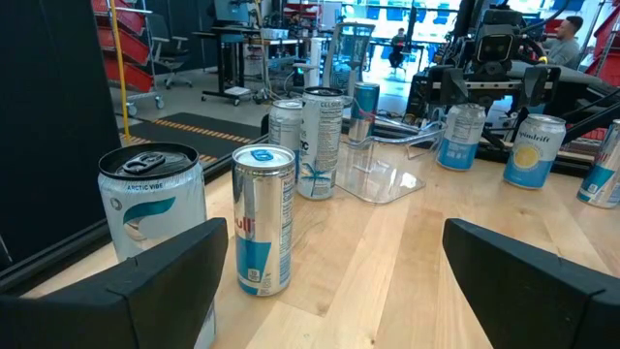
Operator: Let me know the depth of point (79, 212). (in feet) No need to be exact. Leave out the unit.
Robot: 5
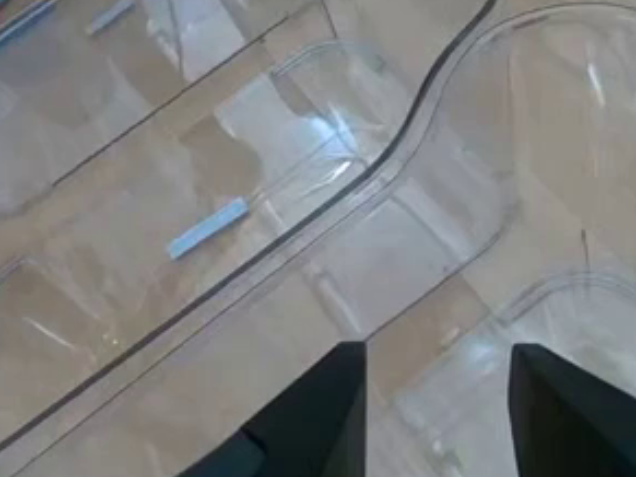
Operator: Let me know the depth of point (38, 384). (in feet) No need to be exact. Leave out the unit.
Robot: 1
